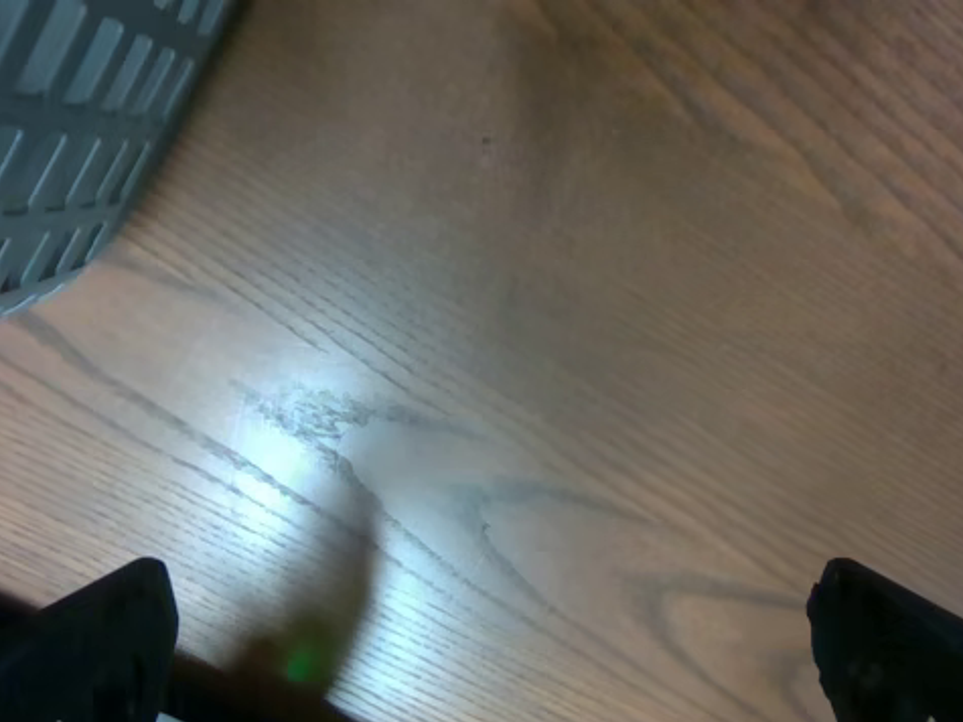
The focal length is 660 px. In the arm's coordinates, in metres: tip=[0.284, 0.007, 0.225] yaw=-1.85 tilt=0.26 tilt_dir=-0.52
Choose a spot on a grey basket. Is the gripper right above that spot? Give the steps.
Grey basket: pixel (11, 98)
Spot straight below the gripper: (455, 337)
Error right in the image ~ -0.110 m
Error up in the image ~ 0.084 m
Image right, in the arm's axes = (cos(yaw), sin(yaw)) = (cos(-1.85), sin(-1.85)) = (-0.276, -0.961)
Image up, in the arm's axes = (-sin(yaw), cos(yaw)) = (0.961, -0.276)
Move = error right * image right + error up * image up = -0.110 * (-0.276, -0.961) + 0.084 * (0.961, -0.276) = (0.111, 0.083) m
Goal = tip + move = (0.284, 0.007) + (0.111, 0.083) = (0.395, 0.090) m
Distance to move = sqrt(0.111**2 + 0.083**2) = 0.139 m
Lined up (within 0.02 m)? 0.139 >= 0.02, so no
